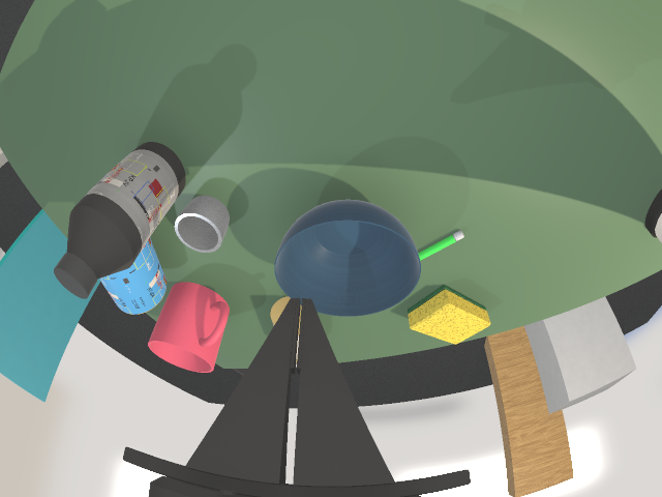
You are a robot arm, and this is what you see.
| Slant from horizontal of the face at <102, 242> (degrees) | 56 |
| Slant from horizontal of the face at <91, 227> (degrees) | 56 |
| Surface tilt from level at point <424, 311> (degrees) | 90 |
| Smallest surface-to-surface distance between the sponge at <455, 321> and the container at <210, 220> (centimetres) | 23.4 |
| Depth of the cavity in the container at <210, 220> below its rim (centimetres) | 2.7 |
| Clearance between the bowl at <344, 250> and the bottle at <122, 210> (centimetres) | 9.7 |
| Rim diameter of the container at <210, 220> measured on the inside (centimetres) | 4.0 |
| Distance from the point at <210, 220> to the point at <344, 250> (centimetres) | 12.4 |
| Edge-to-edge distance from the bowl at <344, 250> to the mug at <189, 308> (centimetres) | 10.9 |
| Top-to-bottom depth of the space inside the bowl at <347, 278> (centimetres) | 5.2 |
